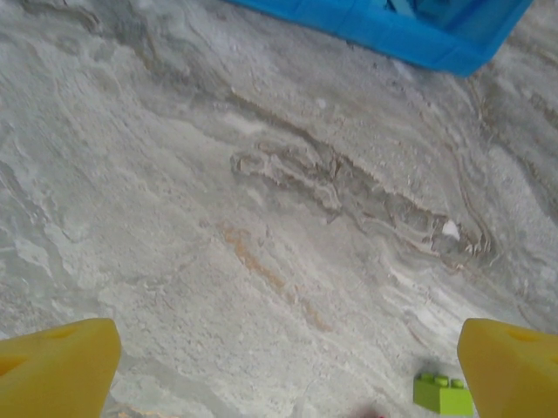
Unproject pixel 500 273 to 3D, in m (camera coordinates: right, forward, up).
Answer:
(0.222, 0.347, -0.065)

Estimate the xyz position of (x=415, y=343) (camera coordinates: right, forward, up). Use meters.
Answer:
(0.116, 0.298, -0.118)

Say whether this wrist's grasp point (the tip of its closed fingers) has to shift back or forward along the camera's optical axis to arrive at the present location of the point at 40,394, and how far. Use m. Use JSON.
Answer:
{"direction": "back", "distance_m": 0.027}

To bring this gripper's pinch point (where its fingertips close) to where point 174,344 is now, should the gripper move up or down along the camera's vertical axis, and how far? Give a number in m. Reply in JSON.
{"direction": "down", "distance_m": 0.060}

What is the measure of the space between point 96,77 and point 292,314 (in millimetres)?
243

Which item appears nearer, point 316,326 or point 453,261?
point 316,326

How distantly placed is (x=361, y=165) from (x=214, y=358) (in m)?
0.21

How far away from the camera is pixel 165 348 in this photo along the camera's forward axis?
23.7 cm

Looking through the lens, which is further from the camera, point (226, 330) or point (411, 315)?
point (411, 315)

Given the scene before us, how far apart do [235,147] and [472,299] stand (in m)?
0.27

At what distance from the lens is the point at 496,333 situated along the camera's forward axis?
78 mm

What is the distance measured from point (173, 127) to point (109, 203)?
7.7 cm

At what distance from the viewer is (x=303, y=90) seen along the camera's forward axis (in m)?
0.32

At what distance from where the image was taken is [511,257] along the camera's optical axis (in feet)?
1.17

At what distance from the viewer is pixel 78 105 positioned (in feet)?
0.84

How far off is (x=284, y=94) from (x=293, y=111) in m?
0.02

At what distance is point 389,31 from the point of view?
1.025 feet

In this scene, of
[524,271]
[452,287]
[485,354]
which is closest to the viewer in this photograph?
[485,354]

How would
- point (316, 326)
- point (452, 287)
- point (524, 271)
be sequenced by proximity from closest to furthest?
point (316, 326) < point (452, 287) < point (524, 271)

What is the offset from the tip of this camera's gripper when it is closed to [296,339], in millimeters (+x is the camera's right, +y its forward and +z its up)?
(9, 174, -67)

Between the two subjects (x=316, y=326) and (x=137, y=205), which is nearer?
(x=137, y=205)

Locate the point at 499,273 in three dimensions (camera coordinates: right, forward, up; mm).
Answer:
(221, 346, -65)

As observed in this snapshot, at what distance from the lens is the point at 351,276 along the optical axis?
294 mm

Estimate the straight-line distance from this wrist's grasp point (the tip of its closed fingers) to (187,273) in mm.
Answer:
177

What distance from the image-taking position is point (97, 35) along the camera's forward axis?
0.897 feet

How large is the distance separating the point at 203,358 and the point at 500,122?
407 millimetres

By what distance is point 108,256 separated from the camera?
24.0cm
